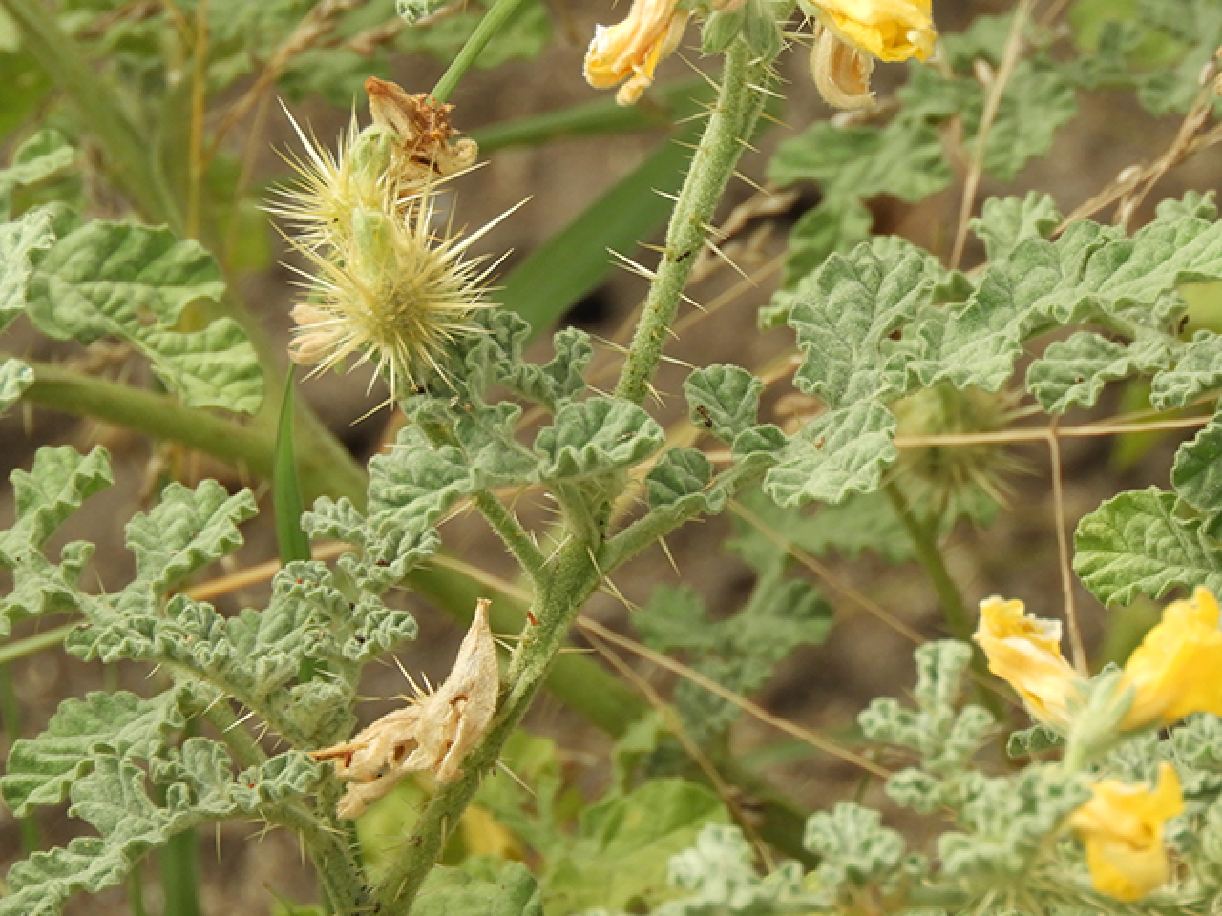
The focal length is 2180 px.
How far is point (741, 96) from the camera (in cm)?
22.8
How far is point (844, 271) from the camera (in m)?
0.23
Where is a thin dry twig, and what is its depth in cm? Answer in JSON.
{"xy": [734, 697], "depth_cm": 31.4}
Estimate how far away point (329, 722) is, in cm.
23.5
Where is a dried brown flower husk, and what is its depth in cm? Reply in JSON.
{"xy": [422, 728], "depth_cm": 22.5}
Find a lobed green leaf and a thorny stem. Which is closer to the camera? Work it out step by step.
Lobed green leaf: at (146, 308), depth: about 27.4 cm
Thorny stem: at (583, 542), depth: about 23.1 cm
Depths: 23.1 < 27.4
Closer to the camera: thorny stem
